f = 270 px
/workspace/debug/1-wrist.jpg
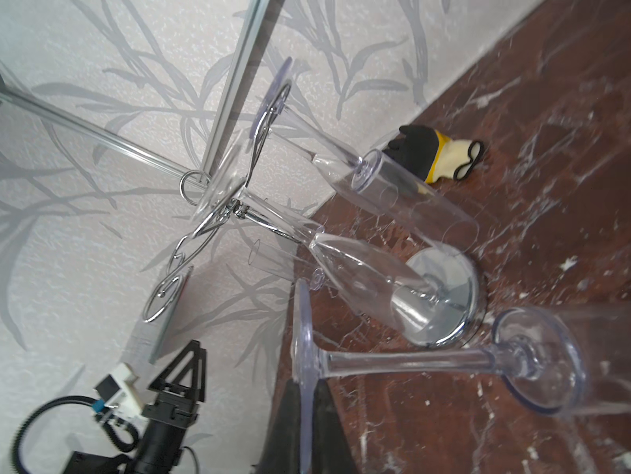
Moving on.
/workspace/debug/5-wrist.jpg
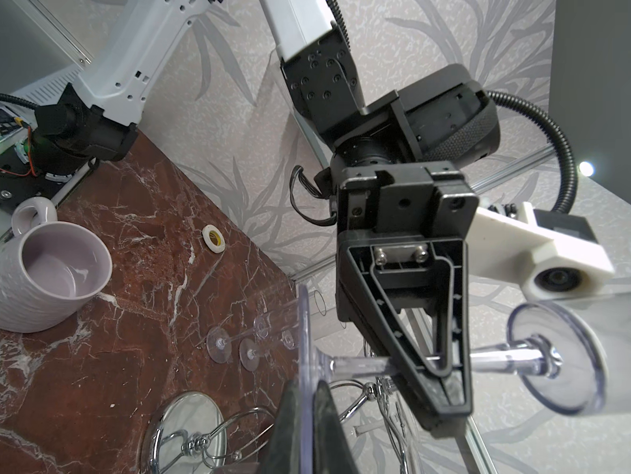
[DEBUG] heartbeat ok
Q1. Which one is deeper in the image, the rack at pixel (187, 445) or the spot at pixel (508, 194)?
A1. It would be the spot at pixel (508, 194).

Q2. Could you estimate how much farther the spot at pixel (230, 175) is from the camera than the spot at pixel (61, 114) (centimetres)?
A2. It's 48.4 centimeters farther away.

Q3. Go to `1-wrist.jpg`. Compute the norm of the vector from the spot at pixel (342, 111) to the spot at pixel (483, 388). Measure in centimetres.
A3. ~59.2 centimeters

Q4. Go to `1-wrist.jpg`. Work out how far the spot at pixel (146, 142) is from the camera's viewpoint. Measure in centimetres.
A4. I'd estimate 82.0 centimeters.

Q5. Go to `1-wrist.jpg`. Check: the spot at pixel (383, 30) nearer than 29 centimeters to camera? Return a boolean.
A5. false

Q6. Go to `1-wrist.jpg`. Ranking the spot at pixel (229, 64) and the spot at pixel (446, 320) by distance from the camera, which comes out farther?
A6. Looks like the spot at pixel (229, 64).

